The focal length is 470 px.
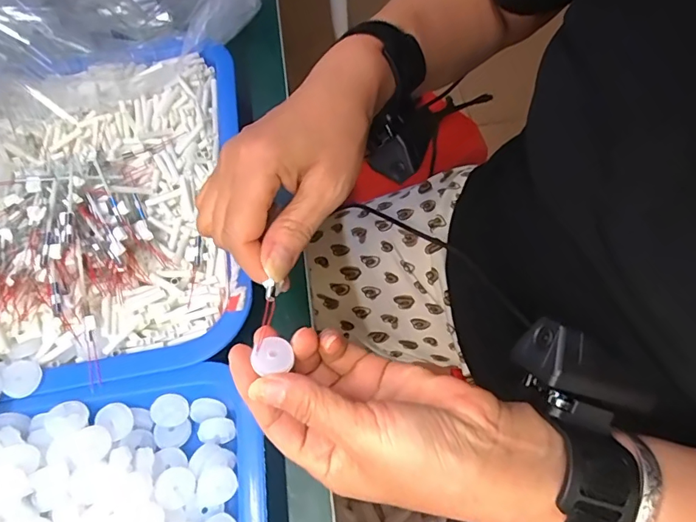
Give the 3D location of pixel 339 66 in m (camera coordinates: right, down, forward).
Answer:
(-0.005, -0.116, 0.278)

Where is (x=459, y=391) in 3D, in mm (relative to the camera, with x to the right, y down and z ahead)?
(55, 64, 229)

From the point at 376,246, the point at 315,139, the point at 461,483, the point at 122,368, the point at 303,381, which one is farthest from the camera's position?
the point at 376,246

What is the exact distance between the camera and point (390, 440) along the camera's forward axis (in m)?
0.201

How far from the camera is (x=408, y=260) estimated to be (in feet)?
1.594

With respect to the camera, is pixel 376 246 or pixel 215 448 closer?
pixel 215 448

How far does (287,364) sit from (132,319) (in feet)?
0.409

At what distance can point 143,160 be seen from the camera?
35.3 centimetres

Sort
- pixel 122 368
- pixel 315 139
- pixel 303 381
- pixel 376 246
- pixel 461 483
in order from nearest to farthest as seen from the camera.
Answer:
pixel 461 483 < pixel 303 381 < pixel 315 139 < pixel 122 368 < pixel 376 246

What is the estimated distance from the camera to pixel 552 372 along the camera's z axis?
0.710ft

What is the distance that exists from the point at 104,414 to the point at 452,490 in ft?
0.649

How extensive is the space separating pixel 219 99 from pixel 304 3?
1.129m

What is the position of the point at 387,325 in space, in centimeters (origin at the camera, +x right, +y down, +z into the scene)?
(4.3, 7.0, 50.6)

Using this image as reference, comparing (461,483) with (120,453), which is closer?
(461,483)

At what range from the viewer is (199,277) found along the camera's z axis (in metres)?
0.320

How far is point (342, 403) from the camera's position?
0.698ft

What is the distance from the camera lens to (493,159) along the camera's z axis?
517mm

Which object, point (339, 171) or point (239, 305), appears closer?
point (339, 171)

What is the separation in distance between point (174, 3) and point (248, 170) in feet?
0.964

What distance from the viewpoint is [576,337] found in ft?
0.734

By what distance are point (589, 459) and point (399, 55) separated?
247mm

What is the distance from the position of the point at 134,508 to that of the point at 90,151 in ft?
0.827

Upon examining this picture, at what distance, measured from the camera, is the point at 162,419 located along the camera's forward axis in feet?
0.908
